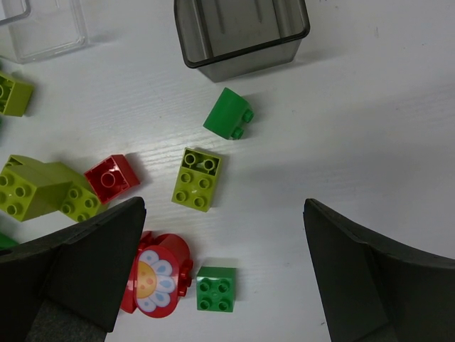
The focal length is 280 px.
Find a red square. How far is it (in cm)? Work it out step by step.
Location: (112, 177)
Opposite edges: (93, 189), (130, 167)
Size in the image = √((130 - 93)² + (189 - 167)²) = 43 px
Actual size ≈ 3.5 cm
Depth = focal length · actual size / size in the image = 280 · 3.5 / 43 = 22.8 cm
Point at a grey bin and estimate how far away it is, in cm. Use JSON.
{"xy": [231, 38], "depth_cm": 23.3}
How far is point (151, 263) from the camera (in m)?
0.227
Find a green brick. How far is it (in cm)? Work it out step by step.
Location: (215, 291)
Opposite edges: (215, 310), (216, 267)
Size in the image = √((216 - 215)² + (310 - 267)²) = 43 px
Actual size ≈ 3.5 cm
Depth = focal length · actual size / size in the image = 280 · 3.5 / 43 = 22.8 cm
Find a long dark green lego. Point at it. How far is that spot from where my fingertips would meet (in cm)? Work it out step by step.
Where the fingertips would meet: at (222, 204), depth ≈ 14.9 cm
Long dark green lego: at (231, 112), depth ≈ 19.8 cm
Ahead = object depth - fingertip depth = 19.8 - 14.9 = 4.9 cm
Right of the fingertips ≈ 0.4 cm
Down from the fingertips ≈ -5.9 cm
Distance = √(ahead² + right² + down²) = √(4.9² + 0.4² + (-5.9)²) = 7.7 cm
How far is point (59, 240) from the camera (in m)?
0.087
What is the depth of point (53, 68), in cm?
25.5
